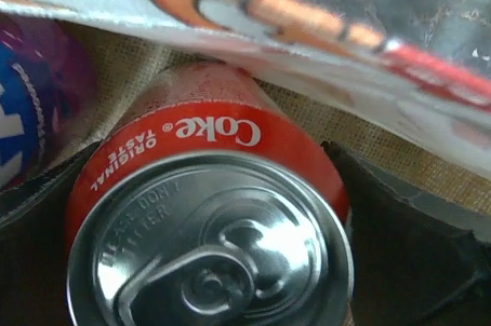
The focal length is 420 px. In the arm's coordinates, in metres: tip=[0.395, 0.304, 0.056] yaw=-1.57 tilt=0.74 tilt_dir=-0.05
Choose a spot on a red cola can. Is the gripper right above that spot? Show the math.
Red cola can: pixel (210, 256)
Going straight down, the gripper lands at: (215, 156)
Error right in the picture ≈ -0.004 m
Error up in the picture ≈ -0.002 m
Picture right, in the arm's axes = (cos(yaw), sin(yaw)) = (cos(-1.57), sin(-1.57)) = (0.001, -1.000)
Picture up, in the arm's axes = (-sin(yaw), cos(yaw)) = (1.000, 0.001)
Move = error right · picture right + error up · picture up = -0.004 · (0.001, -1.000) + (-0.002) · (1.000, 0.001) = (-0.002, 0.004) m
Target = tip + move = (0.395, 0.304) + (-0.002, 0.004) = (0.393, 0.308) m
Distance to move = √((-0.002)² + 0.004²) = 0.004 m
Lined up (within 0.02 m)? 0.004 < 0.02, so yes
